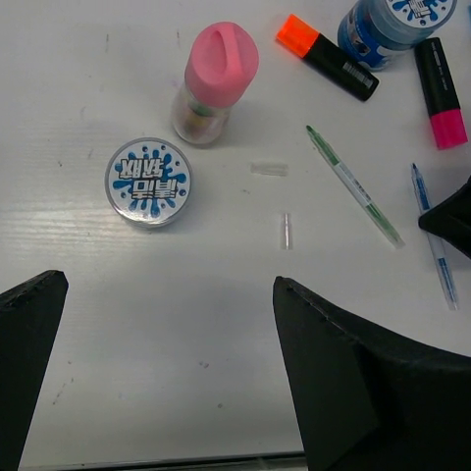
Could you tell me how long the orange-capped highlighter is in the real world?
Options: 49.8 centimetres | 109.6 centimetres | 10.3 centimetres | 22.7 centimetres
10.3 centimetres
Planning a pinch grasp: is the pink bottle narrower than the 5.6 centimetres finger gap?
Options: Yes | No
Yes
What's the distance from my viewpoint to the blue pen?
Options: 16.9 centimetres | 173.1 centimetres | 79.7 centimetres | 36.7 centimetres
36.7 centimetres
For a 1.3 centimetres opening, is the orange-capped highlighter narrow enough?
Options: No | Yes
No
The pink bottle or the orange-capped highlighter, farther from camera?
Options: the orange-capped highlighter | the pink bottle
the orange-capped highlighter
